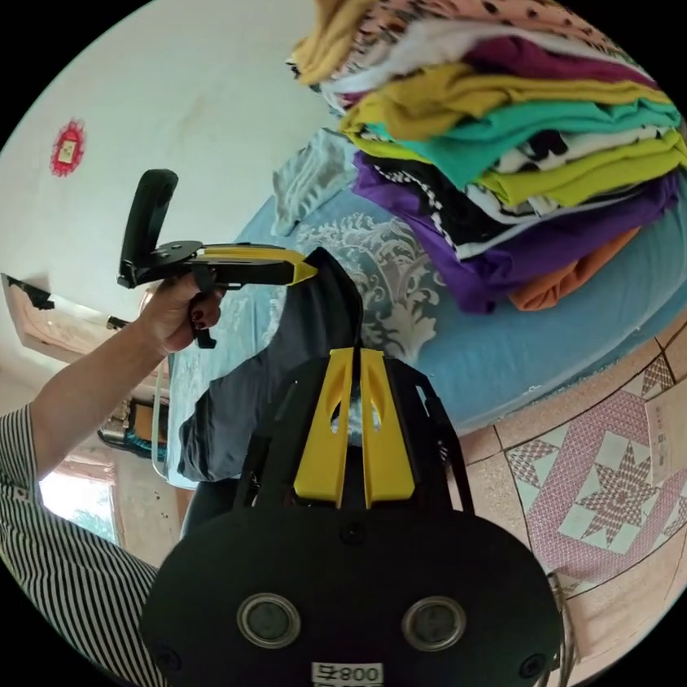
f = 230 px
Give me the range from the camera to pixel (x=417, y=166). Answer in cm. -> Roughly 19.1 centimetres.
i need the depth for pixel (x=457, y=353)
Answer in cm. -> Roughly 24.6 centimetres.
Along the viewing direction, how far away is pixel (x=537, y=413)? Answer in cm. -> Roughly 58.1 centimetres.
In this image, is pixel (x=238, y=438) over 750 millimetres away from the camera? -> No.
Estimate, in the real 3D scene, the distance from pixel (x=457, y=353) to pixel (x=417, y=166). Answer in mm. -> Roughly 212 millimetres.
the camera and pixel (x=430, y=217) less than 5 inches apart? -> No.
